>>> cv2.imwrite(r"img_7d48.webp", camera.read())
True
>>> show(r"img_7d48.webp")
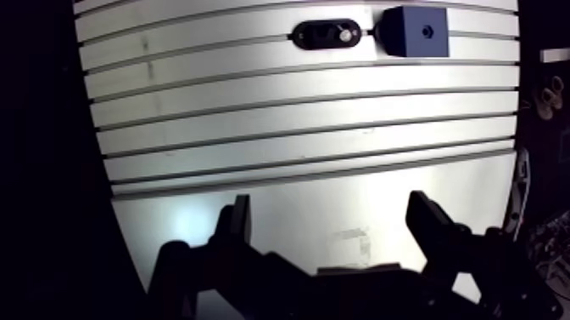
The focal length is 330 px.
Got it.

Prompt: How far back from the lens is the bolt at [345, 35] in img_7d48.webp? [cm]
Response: 42.0

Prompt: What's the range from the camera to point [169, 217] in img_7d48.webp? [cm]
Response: 54.5

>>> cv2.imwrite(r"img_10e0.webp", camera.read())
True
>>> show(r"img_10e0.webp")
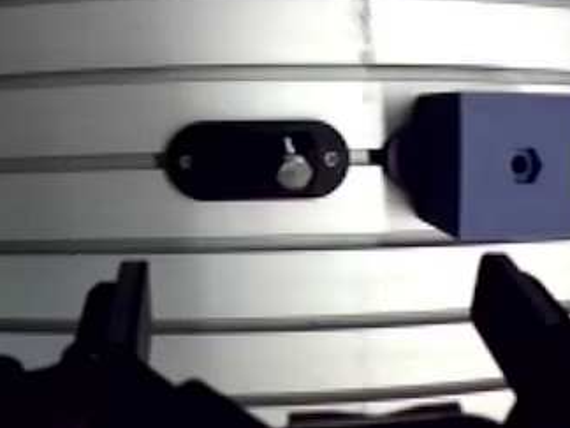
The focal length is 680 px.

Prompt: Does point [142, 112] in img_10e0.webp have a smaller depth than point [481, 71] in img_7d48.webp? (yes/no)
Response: yes

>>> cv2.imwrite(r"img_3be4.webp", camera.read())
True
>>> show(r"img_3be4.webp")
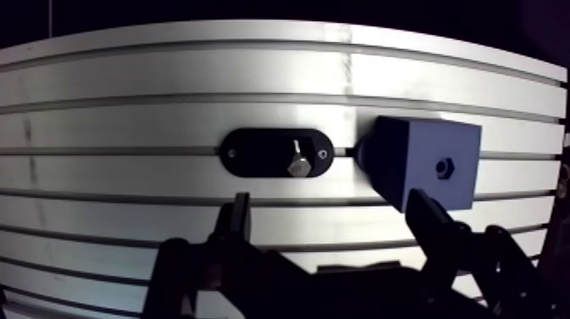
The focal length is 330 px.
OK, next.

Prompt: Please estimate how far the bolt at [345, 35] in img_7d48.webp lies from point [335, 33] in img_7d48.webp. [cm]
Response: 2.9

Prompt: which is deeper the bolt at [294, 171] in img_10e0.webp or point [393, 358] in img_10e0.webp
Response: point [393, 358] in img_10e0.webp

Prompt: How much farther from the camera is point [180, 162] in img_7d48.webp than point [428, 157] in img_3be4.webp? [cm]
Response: 28.7

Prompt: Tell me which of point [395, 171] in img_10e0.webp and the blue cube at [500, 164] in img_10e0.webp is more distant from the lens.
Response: point [395, 171] in img_10e0.webp

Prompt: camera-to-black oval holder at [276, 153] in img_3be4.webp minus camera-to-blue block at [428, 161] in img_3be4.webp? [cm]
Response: 5.1

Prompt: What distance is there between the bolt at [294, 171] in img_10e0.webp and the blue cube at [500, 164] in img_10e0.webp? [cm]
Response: 10.6

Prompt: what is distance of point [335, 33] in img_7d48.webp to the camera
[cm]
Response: 44.5

